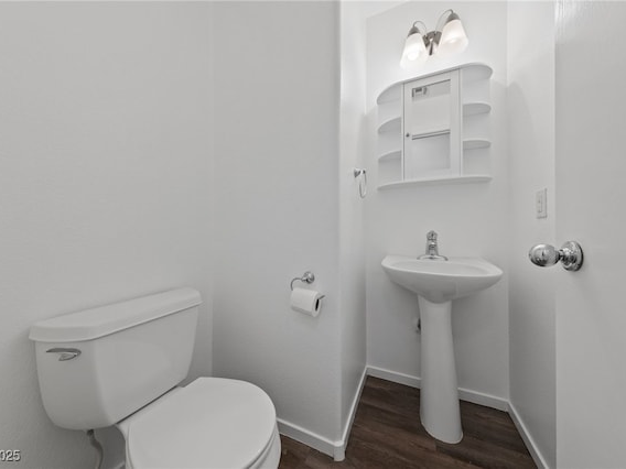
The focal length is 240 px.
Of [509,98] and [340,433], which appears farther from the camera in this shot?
[509,98]

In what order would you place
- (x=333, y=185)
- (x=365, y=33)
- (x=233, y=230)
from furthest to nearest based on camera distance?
(x=365, y=33) > (x=233, y=230) > (x=333, y=185)

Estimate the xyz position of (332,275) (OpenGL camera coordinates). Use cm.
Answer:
(8, -18, -106)

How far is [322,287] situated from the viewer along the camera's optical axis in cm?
108

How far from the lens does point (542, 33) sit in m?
1.02

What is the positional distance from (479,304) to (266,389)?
4.09 feet

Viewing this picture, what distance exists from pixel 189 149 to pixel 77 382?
97cm

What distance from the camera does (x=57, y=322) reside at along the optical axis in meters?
0.69

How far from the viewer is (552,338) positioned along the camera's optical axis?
3.08 ft

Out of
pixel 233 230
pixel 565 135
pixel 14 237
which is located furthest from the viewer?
pixel 233 230

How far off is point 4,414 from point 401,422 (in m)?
1.48

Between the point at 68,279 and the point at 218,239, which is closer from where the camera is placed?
the point at 68,279

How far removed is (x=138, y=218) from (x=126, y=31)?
0.71 m

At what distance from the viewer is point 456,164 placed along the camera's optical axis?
4.40 feet

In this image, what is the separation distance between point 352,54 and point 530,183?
106cm

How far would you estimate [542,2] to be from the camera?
3.34 feet

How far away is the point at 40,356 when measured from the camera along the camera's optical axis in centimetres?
67

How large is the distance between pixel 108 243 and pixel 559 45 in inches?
53.0

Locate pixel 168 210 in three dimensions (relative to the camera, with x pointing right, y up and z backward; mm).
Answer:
(-644, 105, -1079)

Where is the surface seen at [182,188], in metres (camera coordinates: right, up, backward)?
(-0.62, 0.22, -1.14)

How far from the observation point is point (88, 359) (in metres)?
0.67

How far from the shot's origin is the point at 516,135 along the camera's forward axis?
49.0 inches

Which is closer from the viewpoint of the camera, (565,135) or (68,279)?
(565,135)
